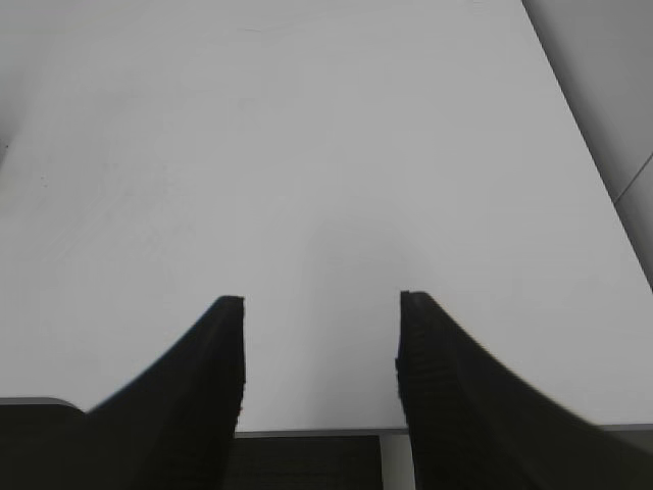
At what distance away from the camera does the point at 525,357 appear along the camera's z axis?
0.354m

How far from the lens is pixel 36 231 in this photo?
0.408m

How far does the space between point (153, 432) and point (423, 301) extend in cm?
6.4

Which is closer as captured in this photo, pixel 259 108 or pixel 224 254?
pixel 224 254

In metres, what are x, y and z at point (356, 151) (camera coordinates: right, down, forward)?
(0.026, -0.070, 0.467)

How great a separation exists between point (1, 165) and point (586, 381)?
0.506m

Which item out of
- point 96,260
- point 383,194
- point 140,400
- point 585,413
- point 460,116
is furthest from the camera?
point 460,116

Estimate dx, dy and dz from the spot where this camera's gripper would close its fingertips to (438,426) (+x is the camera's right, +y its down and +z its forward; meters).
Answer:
(0.020, 0.010, -0.032)

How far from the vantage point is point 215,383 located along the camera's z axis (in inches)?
3.56

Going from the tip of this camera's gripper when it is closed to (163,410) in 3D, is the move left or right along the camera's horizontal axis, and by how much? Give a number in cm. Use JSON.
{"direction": "left", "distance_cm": 2.3}

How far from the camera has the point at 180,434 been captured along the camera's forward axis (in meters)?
0.069

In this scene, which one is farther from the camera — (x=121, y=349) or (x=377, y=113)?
(x=377, y=113)

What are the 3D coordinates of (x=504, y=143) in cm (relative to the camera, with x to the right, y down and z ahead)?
(16.6, -7.8, 47.6)

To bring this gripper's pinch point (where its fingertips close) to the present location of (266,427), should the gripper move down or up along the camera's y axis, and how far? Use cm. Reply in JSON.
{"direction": "down", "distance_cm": 10.4}

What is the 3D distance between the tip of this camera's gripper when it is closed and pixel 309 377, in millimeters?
235

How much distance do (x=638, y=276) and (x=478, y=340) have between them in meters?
0.145

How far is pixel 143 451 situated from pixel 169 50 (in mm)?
557

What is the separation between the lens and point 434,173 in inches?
17.84

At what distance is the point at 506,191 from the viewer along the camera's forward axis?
0.442 m

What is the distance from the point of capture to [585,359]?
355 mm

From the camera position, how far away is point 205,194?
1.424ft

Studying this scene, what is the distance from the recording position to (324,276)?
1.276 feet

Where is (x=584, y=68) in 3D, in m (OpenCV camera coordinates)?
(0.265, -0.163, 0.525)

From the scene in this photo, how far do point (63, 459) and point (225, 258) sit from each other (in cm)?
33.9

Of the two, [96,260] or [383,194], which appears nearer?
[96,260]

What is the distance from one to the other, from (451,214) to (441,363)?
1.152 feet

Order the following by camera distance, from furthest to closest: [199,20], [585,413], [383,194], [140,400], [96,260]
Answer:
1. [199,20]
2. [383,194]
3. [96,260]
4. [585,413]
5. [140,400]
